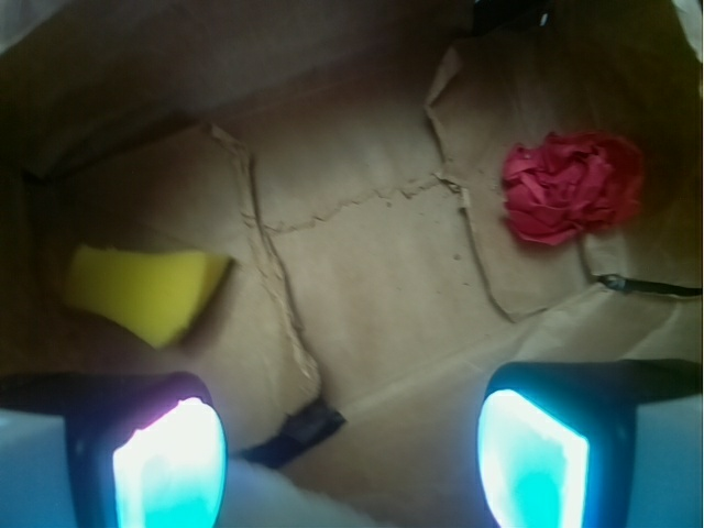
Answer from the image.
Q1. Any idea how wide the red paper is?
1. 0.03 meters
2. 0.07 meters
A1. 2

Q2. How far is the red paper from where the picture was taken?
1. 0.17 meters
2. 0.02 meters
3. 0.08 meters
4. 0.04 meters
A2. 1

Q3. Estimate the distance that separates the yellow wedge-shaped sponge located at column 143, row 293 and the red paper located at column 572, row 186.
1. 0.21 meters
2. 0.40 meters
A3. 1

